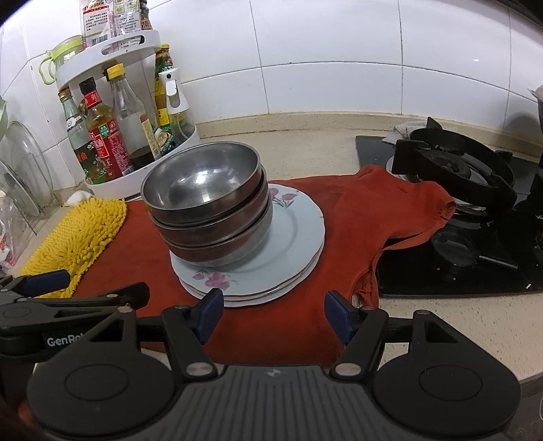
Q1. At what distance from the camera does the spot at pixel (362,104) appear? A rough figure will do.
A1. About 0.52 m.

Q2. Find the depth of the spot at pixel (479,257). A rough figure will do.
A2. About 0.22 m.

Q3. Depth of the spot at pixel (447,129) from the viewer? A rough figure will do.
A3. About 0.48 m.

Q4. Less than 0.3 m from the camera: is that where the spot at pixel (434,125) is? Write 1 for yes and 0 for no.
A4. 0

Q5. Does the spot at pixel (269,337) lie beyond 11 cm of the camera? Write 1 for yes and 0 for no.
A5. 1

